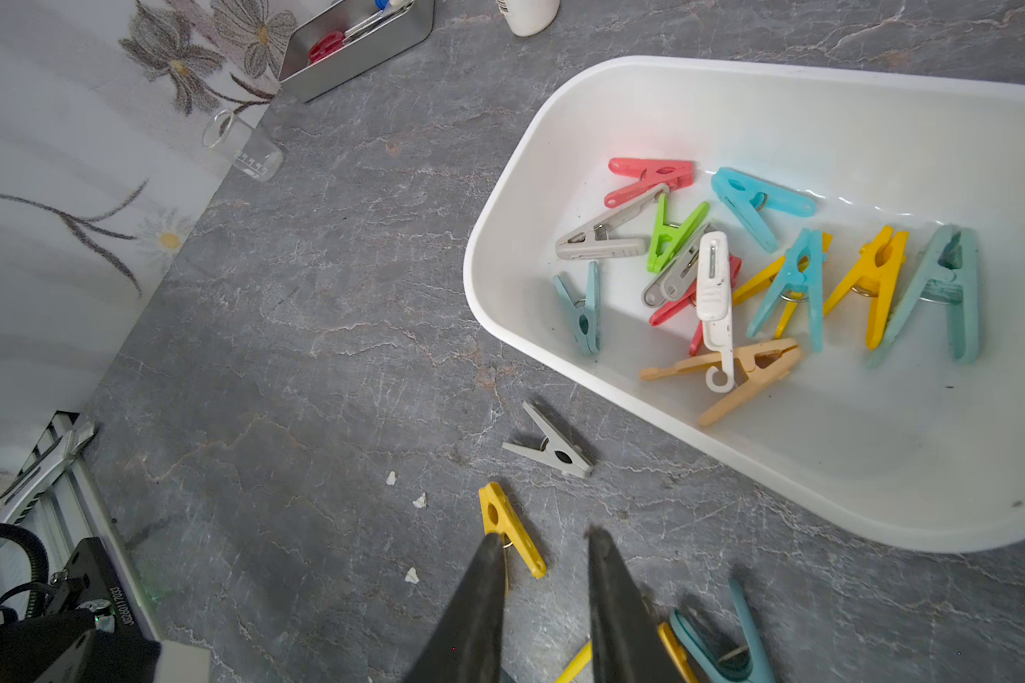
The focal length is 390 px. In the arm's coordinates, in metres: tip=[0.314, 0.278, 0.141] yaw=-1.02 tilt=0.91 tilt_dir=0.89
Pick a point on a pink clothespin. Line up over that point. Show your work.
Pink clothespin: at (654, 171)
Spot straight below the gripper: (636, 530)
Error right in the picture ~ 0.031 m
Error up in the picture ~ 0.192 m
Picture right, in the arm's axes = (cos(yaw), sin(yaw)) = (cos(-1.02), sin(-1.02)) = (0.523, -0.852)
Picture up, in the arm's axes = (-sin(yaw), cos(yaw)) = (0.852, 0.523)
Move = error right * picture right + error up * picture up = 0.031 * (0.523, -0.852) + 0.192 * (0.852, 0.523) = (0.180, 0.074) m
New position = tip + move = (0.314, 0.278) + (0.180, 0.074) = (0.494, 0.352) m
Length of the move = sqrt(0.180**2 + 0.074**2) = 0.195 m
Already lined up (within 0.02 m)? 0.195 >= 0.02, so no
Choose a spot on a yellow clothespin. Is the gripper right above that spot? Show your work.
Yellow clothespin: at (874, 275)
Spot straight below the gripper: (636, 530)
Error right in the picture ~ 0.123 m
Error up in the picture ~ 0.106 m
Picture right, in the arm's axes = (cos(yaw), sin(yaw)) = (cos(-1.02), sin(-1.02)) = (0.523, -0.852)
Picture up, in the arm's axes = (-sin(yaw), cos(yaw)) = (0.852, 0.523)
Move = error right * picture right + error up * picture up = 0.123 * (0.523, -0.852) + 0.106 * (0.852, 0.523) = (0.155, -0.049) m
New position = tip + move = (0.314, 0.278) + (0.155, -0.049) = (0.469, 0.229) m
Length of the move = sqrt(0.155**2 + (-0.049)**2) = 0.163 m
Lined up (within 0.02 m)? 0.163 >= 0.02, so no
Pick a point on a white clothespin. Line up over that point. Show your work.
White clothespin: at (712, 289)
Spot straight below the gripper: (636, 530)
Error right in the picture ~ 0.052 m
Error up in the picture ~ 0.105 m
Picture right, in the arm's axes = (cos(yaw), sin(yaw)) = (cos(-1.02), sin(-1.02)) = (0.523, -0.852)
Picture up, in the arm's axes = (-sin(yaw), cos(yaw)) = (0.852, 0.523)
Move = error right * picture right + error up * picture up = 0.052 * (0.523, -0.852) + 0.105 * (0.852, 0.523) = (0.117, 0.011) m
New position = tip + move = (0.314, 0.278) + (0.117, 0.011) = (0.431, 0.289) m
Length of the move = sqrt(0.117**2 + 0.011**2) = 0.118 m
Already lined up (within 0.02 m)? 0.118 >= 0.02, so no
